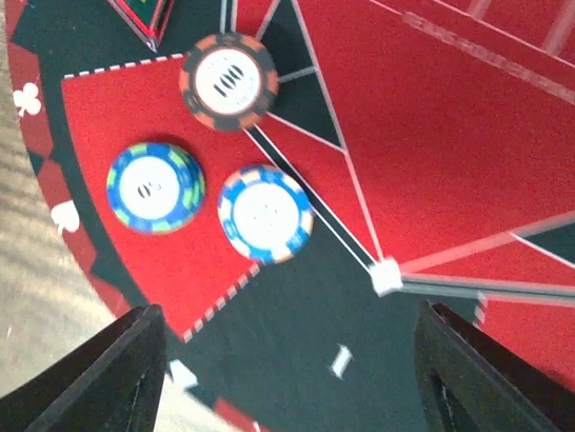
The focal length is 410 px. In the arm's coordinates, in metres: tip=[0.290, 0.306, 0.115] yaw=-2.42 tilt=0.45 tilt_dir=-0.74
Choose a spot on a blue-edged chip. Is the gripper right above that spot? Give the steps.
Blue-edged chip: pixel (265, 212)
Going straight down, the gripper lands at: (300, 256)
Offset right in the picture ≈ -0.016 m
Offset up in the picture ≈ 0.022 m
Picture right, in the arm's axes = (cos(yaw), sin(yaw)) = (cos(-2.42), sin(-2.42)) = (-0.751, -0.661)
Picture up, in the arm's axes = (-sin(yaw), cos(yaw)) = (0.661, -0.751)
Move = offset right × picture right + offset up × picture up = -0.016 × (-0.751, -0.661) + 0.022 × (0.661, -0.751) = (0.027, -0.006) m
New position = tip + move = (0.290, 0.306) + (0.027, -0.006) = (0.317, 0.300) m
Distance to move = √(0.027² + (-0.006)²) = 0.028 m
Lined up (within 0.02 m)? 0.028 ≥ 0.02, so no
